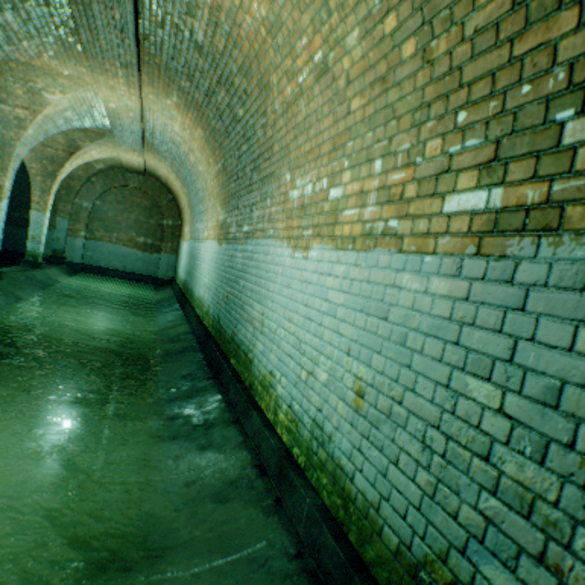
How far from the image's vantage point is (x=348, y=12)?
3.20 m

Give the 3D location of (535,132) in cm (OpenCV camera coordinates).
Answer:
(86, -56, 180)

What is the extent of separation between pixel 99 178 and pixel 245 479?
19.3m

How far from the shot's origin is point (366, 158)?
10.4 ft

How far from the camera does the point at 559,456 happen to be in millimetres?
1472

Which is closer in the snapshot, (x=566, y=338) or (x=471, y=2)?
(x=566, y=338)

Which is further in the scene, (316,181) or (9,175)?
(9,175)

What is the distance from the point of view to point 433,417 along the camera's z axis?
82.3 inches

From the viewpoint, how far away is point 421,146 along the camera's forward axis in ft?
8.32

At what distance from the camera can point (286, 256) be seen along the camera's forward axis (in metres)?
4.70

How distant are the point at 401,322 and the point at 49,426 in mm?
4121

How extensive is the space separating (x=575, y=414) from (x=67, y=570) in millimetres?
2774

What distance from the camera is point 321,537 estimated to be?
2.67 meters

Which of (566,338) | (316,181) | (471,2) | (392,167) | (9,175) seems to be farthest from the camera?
(9,175)

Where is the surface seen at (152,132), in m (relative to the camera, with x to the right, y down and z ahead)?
(-3.59, -4.03, 12.61)

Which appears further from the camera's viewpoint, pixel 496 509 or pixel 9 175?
pixel 9 175

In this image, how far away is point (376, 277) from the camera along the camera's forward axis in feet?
9.29

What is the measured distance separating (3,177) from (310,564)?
11.2 metres

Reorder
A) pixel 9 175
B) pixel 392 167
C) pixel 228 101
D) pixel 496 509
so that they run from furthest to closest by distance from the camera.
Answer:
pixel 9 175
pixel 228 101
pixel 392 167
pixel 496 509

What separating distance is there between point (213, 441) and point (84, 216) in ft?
60.3

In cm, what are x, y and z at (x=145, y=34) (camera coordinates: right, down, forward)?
(-203, -351, 685)

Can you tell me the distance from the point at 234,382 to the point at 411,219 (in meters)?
3.51

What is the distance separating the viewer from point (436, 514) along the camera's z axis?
76.7 inches
